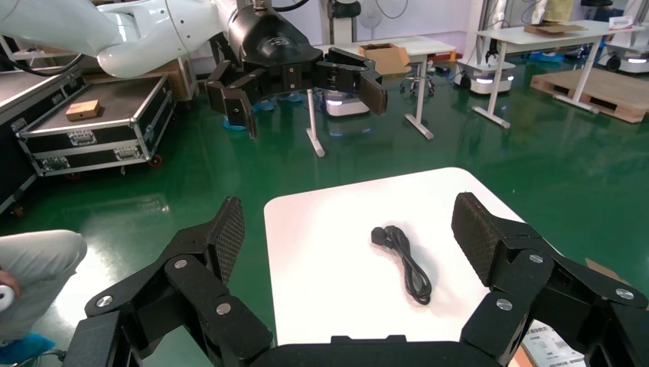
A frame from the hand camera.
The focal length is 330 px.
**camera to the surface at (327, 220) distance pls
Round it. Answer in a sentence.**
From the viewpoint of this photo, the surface at (327, 220) is 3 feet away.

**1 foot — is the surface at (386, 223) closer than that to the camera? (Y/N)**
N

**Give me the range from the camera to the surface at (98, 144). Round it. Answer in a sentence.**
The estimated depth of the surface at (98, 144) from the camera is 7 feet.

